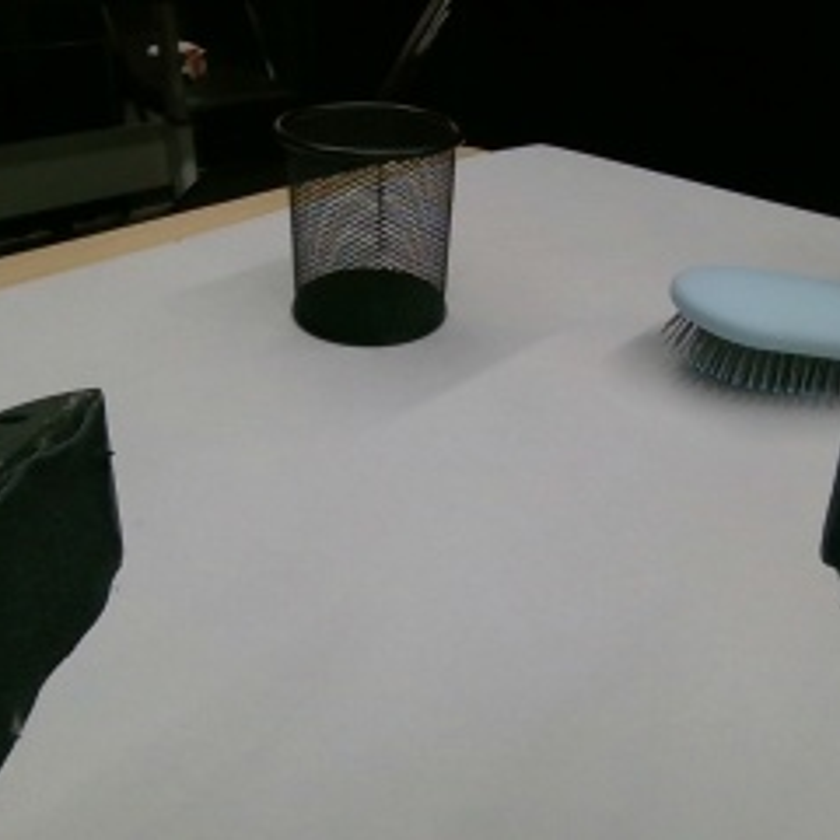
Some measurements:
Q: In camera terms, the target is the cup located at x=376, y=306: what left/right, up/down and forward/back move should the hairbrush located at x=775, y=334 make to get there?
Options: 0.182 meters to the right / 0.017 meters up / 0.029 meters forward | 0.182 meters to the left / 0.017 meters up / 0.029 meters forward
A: 0.182 meters to the left / 0.017 meters up / 0.029 meters forward
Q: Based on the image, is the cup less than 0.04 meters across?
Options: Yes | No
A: No
